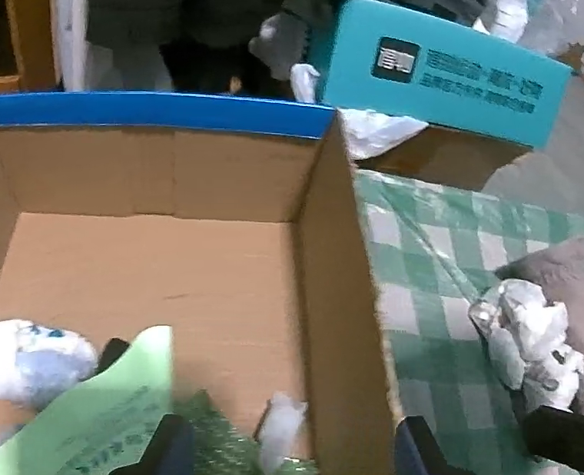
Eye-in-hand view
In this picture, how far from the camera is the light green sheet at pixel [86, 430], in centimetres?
19.5 centimetres
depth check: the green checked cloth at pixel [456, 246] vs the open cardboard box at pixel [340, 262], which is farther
The green checked cloth
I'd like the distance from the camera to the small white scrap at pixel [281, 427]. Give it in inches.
10.1 inches
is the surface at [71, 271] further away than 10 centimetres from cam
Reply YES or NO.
YES
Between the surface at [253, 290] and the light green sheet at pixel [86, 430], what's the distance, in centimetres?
15.3 centimetres
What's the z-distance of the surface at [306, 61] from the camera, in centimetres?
59.0 centimetres
